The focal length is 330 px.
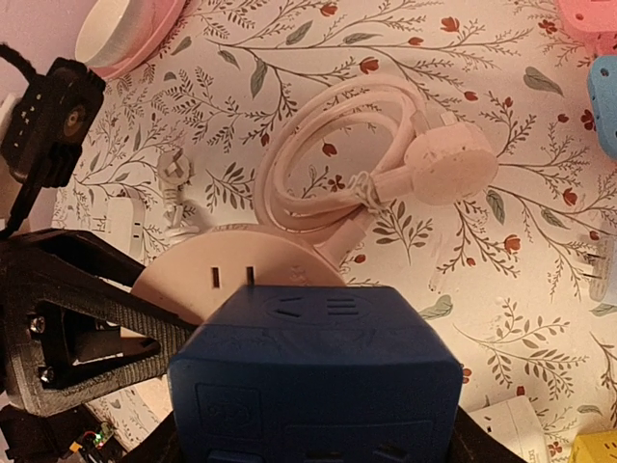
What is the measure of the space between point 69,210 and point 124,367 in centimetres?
40.2

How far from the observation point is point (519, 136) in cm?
18.5

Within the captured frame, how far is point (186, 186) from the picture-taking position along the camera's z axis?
0.952ft

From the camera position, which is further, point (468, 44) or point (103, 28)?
point (103, 28)

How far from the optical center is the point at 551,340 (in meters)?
0.168

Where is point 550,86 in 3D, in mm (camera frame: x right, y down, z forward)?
(170, -101, 174)

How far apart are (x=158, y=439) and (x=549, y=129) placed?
0.844 feet

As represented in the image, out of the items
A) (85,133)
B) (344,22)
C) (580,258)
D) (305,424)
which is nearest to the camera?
(305,424)

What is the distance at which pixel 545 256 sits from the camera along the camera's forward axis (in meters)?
0.175

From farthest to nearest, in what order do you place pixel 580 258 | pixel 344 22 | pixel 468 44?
pixel 344 22 > pixel 468 44 > pixel 580 258

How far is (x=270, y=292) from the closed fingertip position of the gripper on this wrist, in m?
0.037

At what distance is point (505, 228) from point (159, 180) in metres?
0.282

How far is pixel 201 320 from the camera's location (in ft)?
0.382

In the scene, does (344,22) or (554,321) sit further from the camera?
(344,22)

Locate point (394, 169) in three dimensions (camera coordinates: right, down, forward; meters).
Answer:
(0.034, -0.024, 0.128)

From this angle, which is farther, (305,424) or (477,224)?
(477,224)

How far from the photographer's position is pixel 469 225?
197 millimetres

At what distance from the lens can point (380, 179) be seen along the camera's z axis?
0.128 meters

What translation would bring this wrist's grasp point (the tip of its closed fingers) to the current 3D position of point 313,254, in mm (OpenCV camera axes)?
(0, -44, 19)

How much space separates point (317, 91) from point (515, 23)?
0.557 feet

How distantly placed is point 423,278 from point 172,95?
0.299 m

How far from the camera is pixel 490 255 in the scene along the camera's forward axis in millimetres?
190

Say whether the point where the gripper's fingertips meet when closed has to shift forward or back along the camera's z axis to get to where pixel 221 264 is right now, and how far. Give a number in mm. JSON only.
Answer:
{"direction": "forward", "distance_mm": 21}

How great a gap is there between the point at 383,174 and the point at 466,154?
36 millimetres

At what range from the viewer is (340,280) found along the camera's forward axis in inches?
4.47

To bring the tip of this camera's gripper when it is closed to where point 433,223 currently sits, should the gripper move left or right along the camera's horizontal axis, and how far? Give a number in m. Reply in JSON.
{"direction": "right", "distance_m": 0.079}

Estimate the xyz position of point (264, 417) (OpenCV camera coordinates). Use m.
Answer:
(-0.009, 0.036, 0.056)
